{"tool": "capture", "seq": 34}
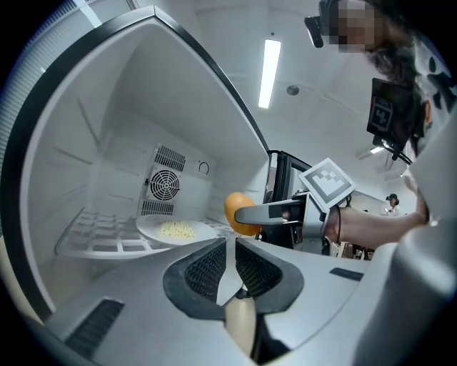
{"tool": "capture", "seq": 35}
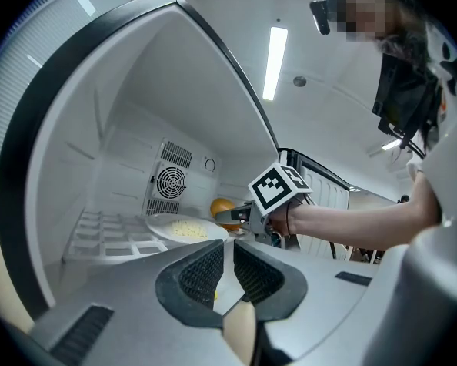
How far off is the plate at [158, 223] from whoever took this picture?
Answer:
Maybe 17.2cm.
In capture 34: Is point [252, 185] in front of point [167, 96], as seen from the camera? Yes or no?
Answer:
No.
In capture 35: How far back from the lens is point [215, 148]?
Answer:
Maybe 35.7cm.
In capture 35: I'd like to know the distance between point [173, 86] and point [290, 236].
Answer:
Somewhere around 31.5cm.
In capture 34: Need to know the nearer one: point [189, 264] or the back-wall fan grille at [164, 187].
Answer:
Point [189, 264], I think.
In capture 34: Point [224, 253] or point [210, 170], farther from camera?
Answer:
That would be point [210, 170].
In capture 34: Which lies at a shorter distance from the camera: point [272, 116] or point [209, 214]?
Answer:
Point [209, 214] is nearer.
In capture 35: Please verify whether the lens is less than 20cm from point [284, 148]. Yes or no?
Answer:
No.
